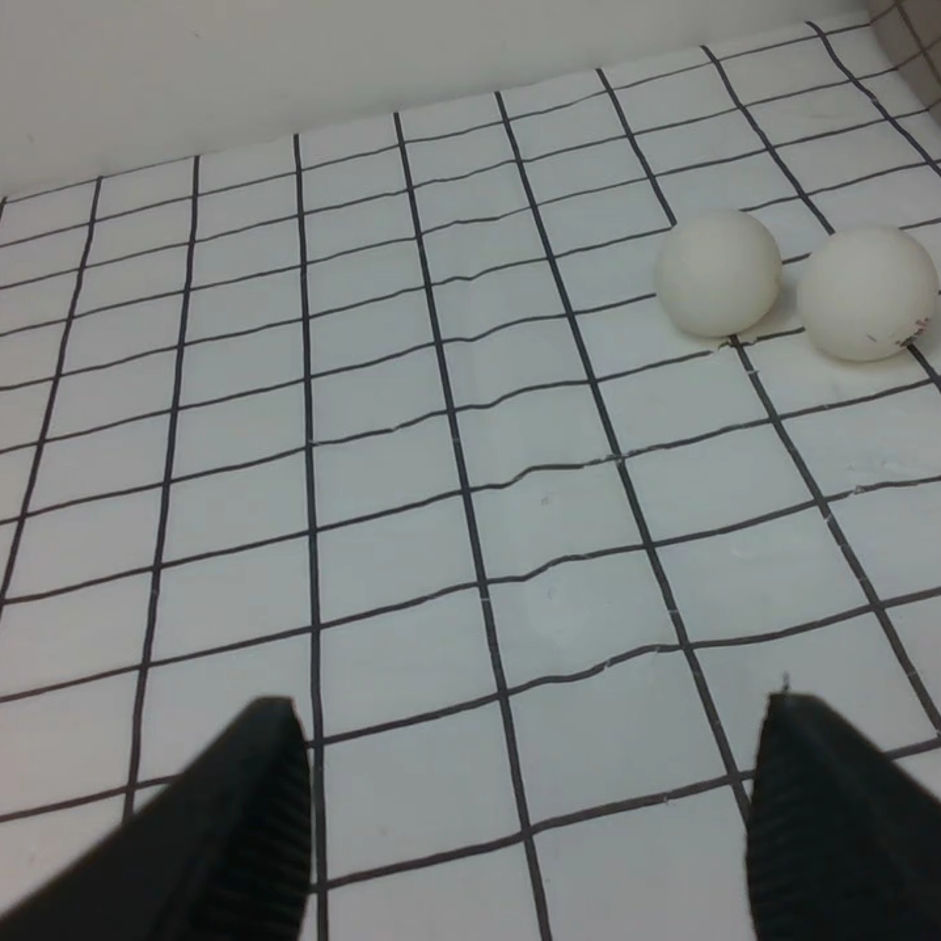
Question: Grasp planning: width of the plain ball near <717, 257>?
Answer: 40 millimeters

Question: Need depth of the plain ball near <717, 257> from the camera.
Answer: 373 millimeters

